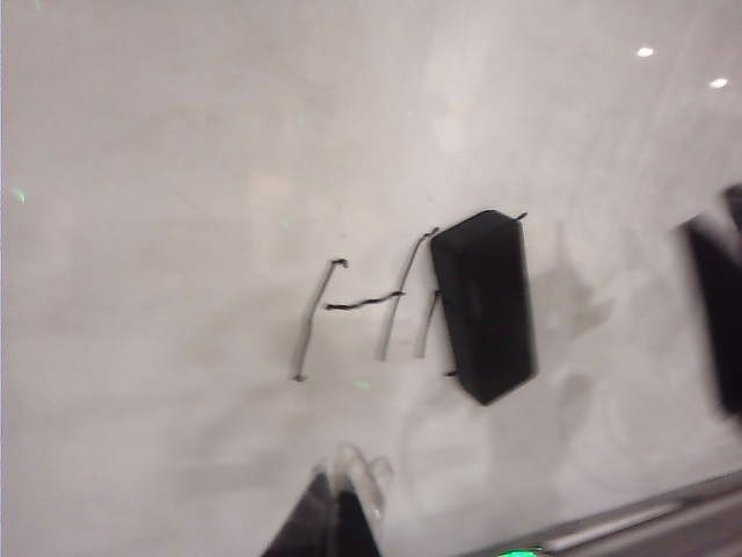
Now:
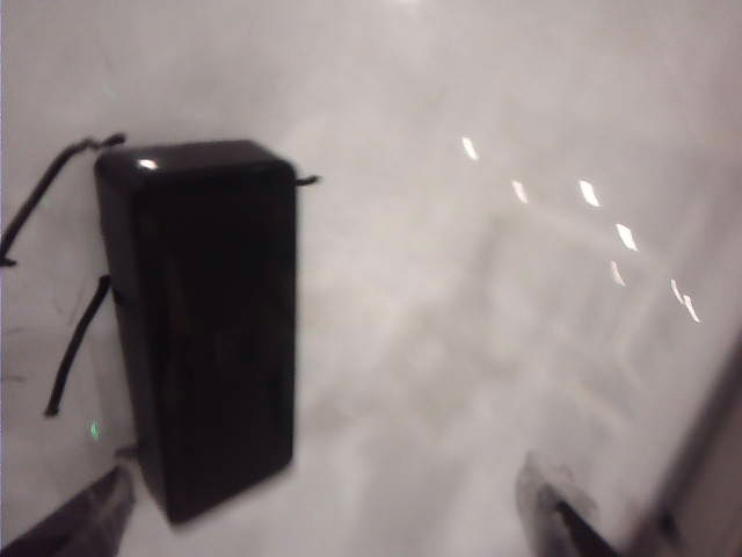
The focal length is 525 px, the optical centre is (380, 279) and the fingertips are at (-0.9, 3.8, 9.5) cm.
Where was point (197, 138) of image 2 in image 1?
[466, 217]
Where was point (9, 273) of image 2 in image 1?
[403, 297]
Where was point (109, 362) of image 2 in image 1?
[440, 330]
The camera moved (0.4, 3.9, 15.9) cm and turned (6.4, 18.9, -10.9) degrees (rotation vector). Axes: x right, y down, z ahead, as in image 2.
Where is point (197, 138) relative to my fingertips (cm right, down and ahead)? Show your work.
In image 1: (466, 217)
Lens distortion: small
Without the rotation = (466, 217) rotated by (-6.4, -18.9, 10.9) degrees = (297, 277)
Parallax in y = 277 - 138 = 139 px
Pixels from centre = 277 - 279 = -2 px
Depth = (focal length · move down - pixels from centre · move ahead) / parallax = (525 · 3.9 - (-2) · 15.9) / 139 = (2047.5 - (-31.8)) / 139 = 2079.3 / 139 = 15.0 cm
Right of the camera = (x - centre x) · depth / focal length = (197 - 380) · 15.0 / 525 = -5.2 cm
Down from the camera = (y - centre y) · depth / focal length = (138 - 279) · 15.0 / 525 = -4.0 cm
Offset = (right, down, depth) - fingertips = (-5.2, -4.0, 15.0) - (-0.9, 3.8, 9.5) = (-4.3, -7.8, 5.5) cm
If I closed now, would that point be between the fingertips? no
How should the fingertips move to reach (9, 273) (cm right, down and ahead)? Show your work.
In image 1: (403, 297)
Lens distortion: small
Without the rotation = (403, 297) rotated by (-6.4, -18.9, 10.9) degrees = (216, 345)
Parallax in x = 216 - 9 = 207 px
Pixels from centre = 216 - 380 = -164 px
Depth = (focal length · move right - pixels from centre · move ahead) / parallax = (525 · 0.4 - (-164) · 15.9) / 207 = (210 - (-2607.6)) / 207 = 2817.6 / 207 = 13.6 cm
Right of the camera = (x - centre x) · depth / focal length = (9 - 380) · 13.6 / 525 = -9.6 cm
Down from the camera = (y - centre y) · depth / focal length = (273 - 279) · 13.6 / 525 = -0.2 cm
Offset = (right, down, depth) - fingertips = (-9.6, -0.2, 13.6) - (-0.9, 3.8, 9.5) = (-8.7, -4.0, 4.1) cm
If I closed now, would that point be between the fingertips? no
